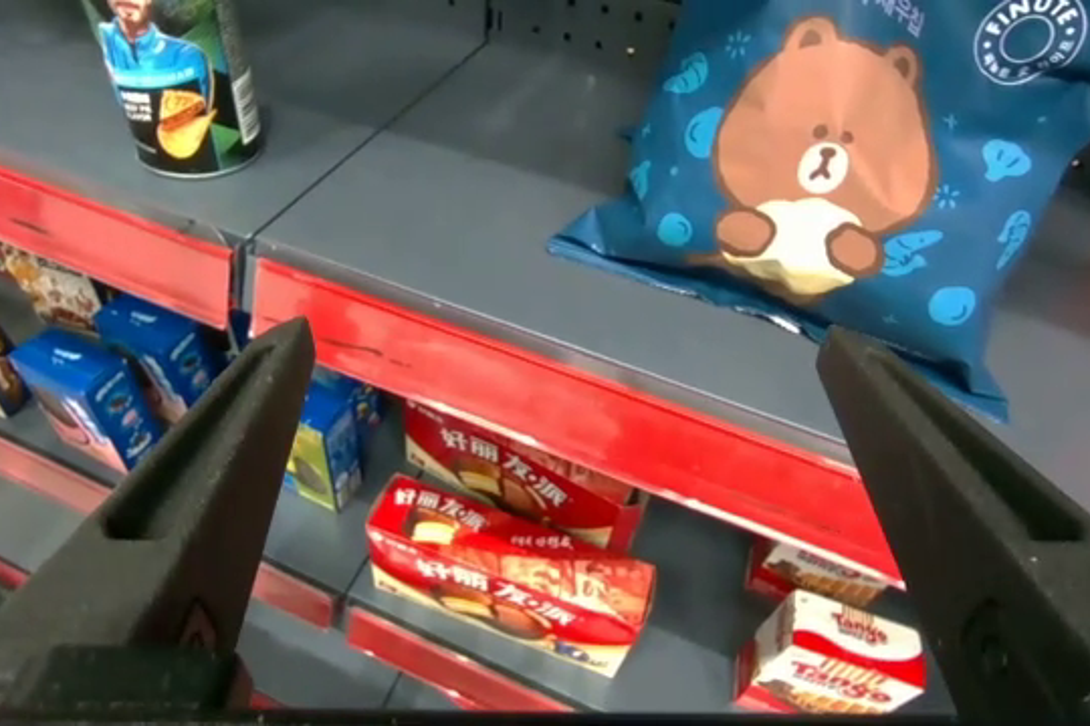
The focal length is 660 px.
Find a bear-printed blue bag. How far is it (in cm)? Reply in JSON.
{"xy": [864, 130], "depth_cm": 24.0}
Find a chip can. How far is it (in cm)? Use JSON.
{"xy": [170, 39], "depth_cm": 29.3}
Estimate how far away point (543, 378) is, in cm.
27.9
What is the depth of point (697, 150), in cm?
26.5
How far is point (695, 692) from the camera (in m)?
0.573
